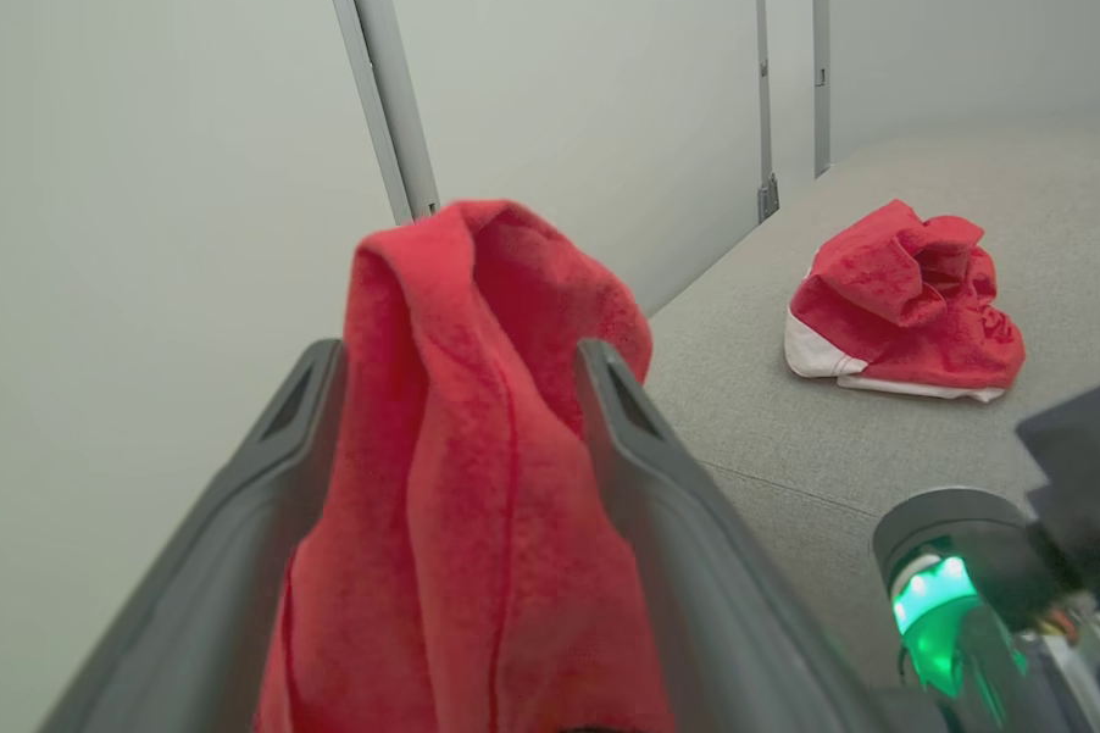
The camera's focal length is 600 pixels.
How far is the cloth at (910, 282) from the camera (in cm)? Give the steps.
Physical size ≈ 12.5 cm
Edge pixels: (898, 391), (918, 218)
Size in the image = √((918 - 898)² + (391 - 218)²) = 174 px
Depth = focal length × physical size / size in the image = 600 × 12.5 / 174 = 43.1 cm
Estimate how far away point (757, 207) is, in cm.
148.2
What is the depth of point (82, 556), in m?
0.49
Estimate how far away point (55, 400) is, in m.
0.47
